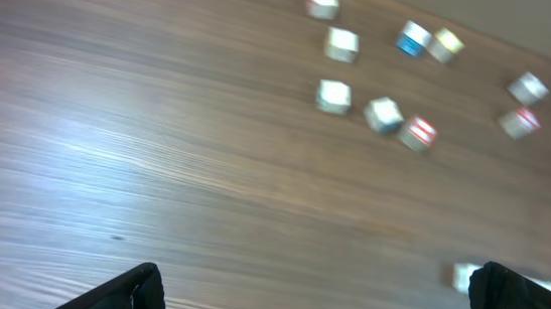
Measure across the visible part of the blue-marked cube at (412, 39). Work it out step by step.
Physical span ≈ 4.1 cm
Edge pixels: (406, 51), (420, 27)
Apparent span = √((420 − 406)² + (51 − 27)²) = 28 px
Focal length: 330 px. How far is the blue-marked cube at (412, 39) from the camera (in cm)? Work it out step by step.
Depth = focal length × physical span ÷ apparent span = 330 × 4.1 ÷ 28 = 48.3 cm
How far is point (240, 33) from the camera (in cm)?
45.2
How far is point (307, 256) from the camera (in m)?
0.382
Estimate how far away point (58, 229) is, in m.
0.328
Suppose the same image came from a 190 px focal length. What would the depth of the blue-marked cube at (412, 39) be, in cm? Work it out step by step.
Depth = focal length × physical span ÷ apparent span = 190 × 4.1 ÷ 28 = 27.8 cm
